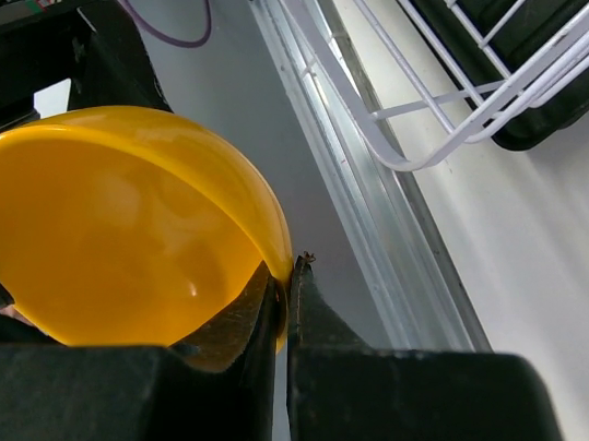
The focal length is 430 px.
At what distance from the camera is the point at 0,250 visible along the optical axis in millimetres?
152

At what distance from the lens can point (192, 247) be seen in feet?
0.61

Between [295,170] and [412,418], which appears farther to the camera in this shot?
[295,170]

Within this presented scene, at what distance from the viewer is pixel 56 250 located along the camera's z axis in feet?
0.55

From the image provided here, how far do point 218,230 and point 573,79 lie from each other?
171 mm

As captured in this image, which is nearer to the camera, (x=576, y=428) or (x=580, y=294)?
(x=580, y=294)

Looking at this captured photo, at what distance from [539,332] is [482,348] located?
0.169 ft

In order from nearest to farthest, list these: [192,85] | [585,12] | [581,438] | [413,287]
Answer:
[585,12], [581,438], [413,287], [192,85]

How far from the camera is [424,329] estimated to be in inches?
14.45

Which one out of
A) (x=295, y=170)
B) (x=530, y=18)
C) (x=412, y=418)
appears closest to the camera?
(x=412, y=418)

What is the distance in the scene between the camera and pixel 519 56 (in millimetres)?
224

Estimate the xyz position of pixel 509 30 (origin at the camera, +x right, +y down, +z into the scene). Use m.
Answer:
(0.116, -0.103, 0.226)

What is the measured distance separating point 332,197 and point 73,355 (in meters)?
0.40

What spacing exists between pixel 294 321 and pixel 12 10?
0.547 ft

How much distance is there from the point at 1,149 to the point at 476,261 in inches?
11.49

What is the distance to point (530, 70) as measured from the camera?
115mm

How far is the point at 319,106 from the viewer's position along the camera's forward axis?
414 mm

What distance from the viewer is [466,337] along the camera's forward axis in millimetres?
335

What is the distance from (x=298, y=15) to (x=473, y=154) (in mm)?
169

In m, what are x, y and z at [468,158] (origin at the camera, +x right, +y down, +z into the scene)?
(0.122, -0.043, 0.298)

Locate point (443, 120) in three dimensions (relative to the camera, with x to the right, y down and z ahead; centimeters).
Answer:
(6.4, -4.3, 18.4)

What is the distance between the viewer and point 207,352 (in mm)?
72

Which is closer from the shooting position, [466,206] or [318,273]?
[466,206]
